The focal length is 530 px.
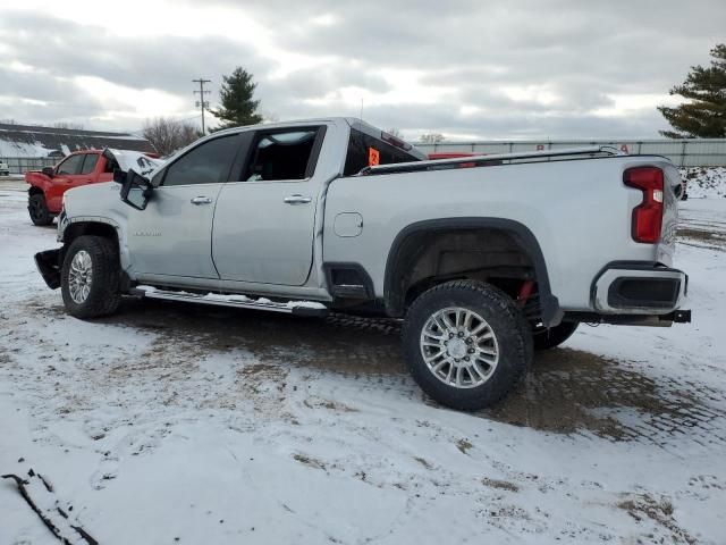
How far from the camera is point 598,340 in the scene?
5051mm

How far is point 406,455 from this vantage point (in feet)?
8.80

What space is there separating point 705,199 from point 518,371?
25.2m

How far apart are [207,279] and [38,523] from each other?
2593 millimetres

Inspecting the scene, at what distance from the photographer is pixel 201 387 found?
3.46 m

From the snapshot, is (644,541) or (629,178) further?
(629,178)

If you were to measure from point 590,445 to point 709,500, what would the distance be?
600 millimetres

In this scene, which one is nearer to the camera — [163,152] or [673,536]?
[673,536]

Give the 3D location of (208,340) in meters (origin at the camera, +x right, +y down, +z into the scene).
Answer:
(-1.33, 0.58, 4.59)

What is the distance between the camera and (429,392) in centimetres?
333

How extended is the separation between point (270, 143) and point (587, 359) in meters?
3.18

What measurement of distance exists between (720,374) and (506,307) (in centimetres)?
233

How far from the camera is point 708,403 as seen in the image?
356cm

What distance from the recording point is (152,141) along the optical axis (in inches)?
3004

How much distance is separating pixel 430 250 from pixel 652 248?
4.30ft

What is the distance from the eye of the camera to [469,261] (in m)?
3.55

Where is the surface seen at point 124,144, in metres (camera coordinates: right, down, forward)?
(-31.53, -16.85, 70.44)

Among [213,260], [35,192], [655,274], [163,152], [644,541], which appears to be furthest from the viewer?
[163,152]

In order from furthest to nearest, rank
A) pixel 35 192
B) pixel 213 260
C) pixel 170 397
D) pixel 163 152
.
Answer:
1. pixel 163 152
2. pixel 35 192
3. pixel 213 260
4. pixel 170 397

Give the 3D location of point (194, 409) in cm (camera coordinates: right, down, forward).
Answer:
(-98, 80, 311)

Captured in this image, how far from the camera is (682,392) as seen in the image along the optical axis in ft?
12.4

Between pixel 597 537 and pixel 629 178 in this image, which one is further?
pixel 629 178

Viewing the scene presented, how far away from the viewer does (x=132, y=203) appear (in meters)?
4.75
